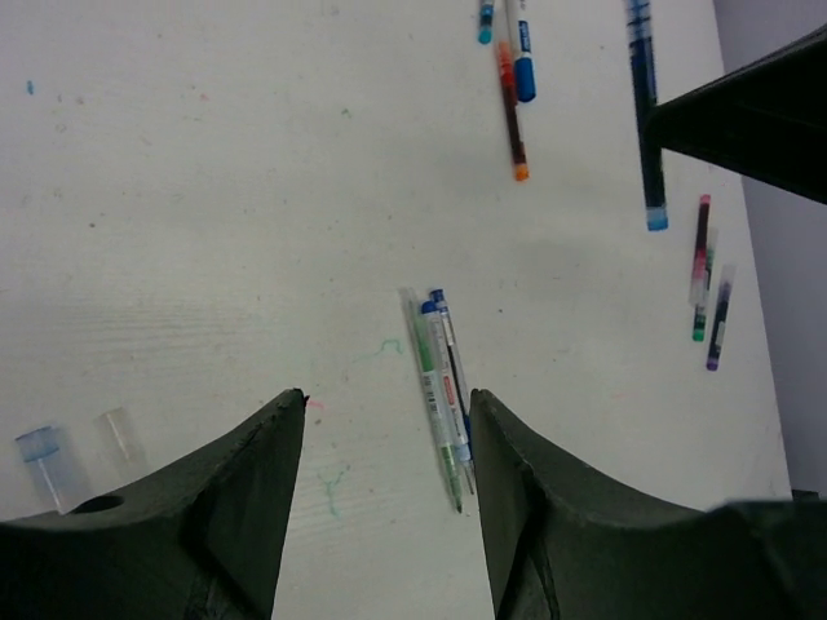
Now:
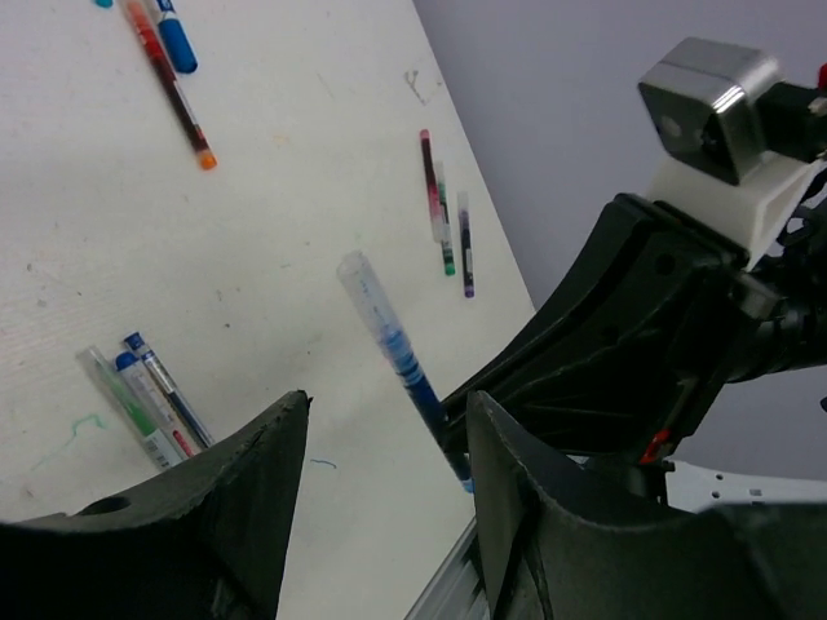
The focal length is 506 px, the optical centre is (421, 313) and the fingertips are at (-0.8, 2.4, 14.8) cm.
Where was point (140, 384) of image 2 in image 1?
[434, 329]
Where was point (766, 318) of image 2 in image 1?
out of view
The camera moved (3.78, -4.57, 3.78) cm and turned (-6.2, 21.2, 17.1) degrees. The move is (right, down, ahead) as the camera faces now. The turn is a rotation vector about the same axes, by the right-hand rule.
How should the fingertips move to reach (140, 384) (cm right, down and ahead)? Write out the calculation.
Same point in image 1: (434, 329)
Lens distortion: small
Corrected for the turn = (434, 329) rotated by (6.2, -21.2, -17.1) degrees = (238, 298)
Disparity in x = 238 - 140 = 98 px
Pixels from centre = 238 - 421 = -183 px
Depth = (focal length * move right - pixels from centre * move ahead) / disparity = (506 * 3.78 - (-183) * 3.78) / 98 = (1912.68 - (-691.74)) / 98 = 2604.42 / 98 = 26.6 cm
Right of the camera ~ -15.0 cm
Down from the camera ~ 3.7 cm
Offset = (right, down, depth) - fingertips = (-15.0, 3.7, 26.6) - (-0.8, 2.4, 14.8) = (-14.2, 1.3, 11.8) cm
Between the fingers? no
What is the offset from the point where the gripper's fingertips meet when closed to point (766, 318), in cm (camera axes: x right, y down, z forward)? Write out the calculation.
Same point in image 1: out of view, so can't triangulate
Depth by eye ~ 16.8 cm
Right of the camera ~ 11.6 cm
Down from the camera ~ 0.1 cm
Offset = (right, down, depth) - fingertips = (11.6, 0.1, 16.8) - (-0.8, 2.4, 14.8) = (12.4, -2.3, 2.0) cm
Between the fingers? no
